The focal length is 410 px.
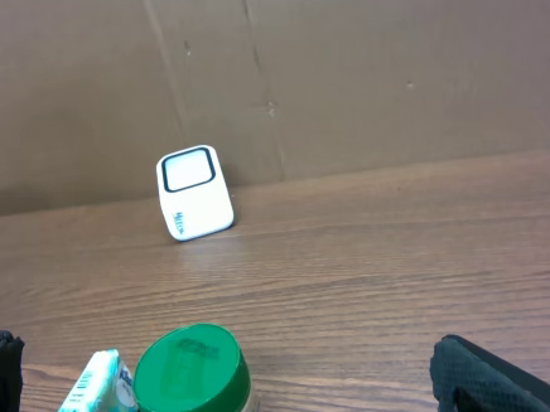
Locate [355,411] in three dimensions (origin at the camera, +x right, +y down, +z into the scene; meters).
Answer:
(0.053, 0.138, 0.280)

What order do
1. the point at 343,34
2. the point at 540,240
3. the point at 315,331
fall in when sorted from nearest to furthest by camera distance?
the point at 315,331, the point at 540,240, the point at 343,34

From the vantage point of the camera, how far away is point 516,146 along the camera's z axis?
57.4 cm

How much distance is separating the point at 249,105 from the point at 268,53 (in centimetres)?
8.0

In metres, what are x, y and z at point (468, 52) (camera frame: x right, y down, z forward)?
(0.239, -0.191, 0.528)

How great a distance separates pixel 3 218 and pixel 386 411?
83.5 cm

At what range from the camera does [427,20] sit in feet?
1.700

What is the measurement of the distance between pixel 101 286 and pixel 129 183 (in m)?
0.287

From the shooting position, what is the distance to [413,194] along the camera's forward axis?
0.532m

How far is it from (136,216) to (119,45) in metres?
0.268

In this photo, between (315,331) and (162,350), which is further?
(315,331)

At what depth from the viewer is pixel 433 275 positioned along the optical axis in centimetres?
38.7

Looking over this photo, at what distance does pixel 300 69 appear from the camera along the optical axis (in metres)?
0.574

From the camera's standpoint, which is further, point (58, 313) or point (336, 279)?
point (58, 313)

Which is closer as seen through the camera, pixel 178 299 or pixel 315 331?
pixel 315 331

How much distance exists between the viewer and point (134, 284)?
18.67 inches

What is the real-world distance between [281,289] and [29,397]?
0.251 metres

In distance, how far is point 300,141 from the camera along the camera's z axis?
626mm

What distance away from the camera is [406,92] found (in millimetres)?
564

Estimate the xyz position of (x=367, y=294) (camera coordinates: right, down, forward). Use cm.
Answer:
(8.3, 8.0, 38.1)

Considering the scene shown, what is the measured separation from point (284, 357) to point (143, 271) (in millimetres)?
241

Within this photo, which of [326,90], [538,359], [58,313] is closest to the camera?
[538,359]

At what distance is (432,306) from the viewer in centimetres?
35.3
